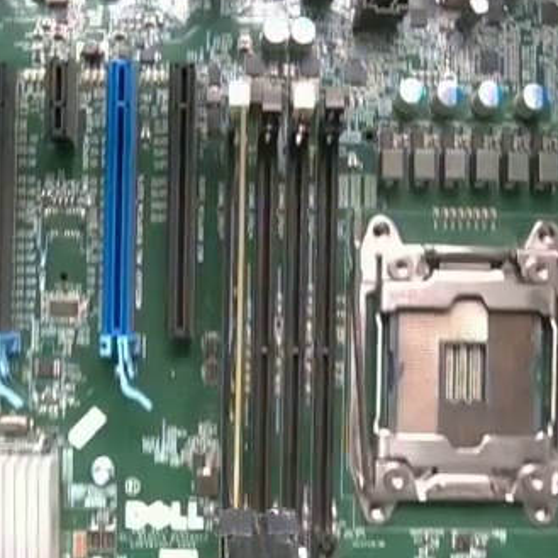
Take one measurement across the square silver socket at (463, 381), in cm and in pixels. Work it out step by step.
Actual span ~ 8.4 cm
Endpoints: (461, 501), (467, 246)
Span in the image = sqrt((467 - 461)**2 + (501 - 246)**2) = 255 px
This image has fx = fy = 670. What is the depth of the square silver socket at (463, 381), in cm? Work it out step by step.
Distance = focal length * actual span / span in the image = 670 * 8.4 / 255 = 22.1 cm
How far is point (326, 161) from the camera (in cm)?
22.1
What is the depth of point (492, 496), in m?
0.22
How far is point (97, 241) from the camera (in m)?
0.23
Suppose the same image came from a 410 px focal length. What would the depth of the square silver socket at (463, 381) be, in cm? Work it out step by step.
Distance = focal length * actual span / span in the image = 410 * 8.4 / 255 = 13.5 cm
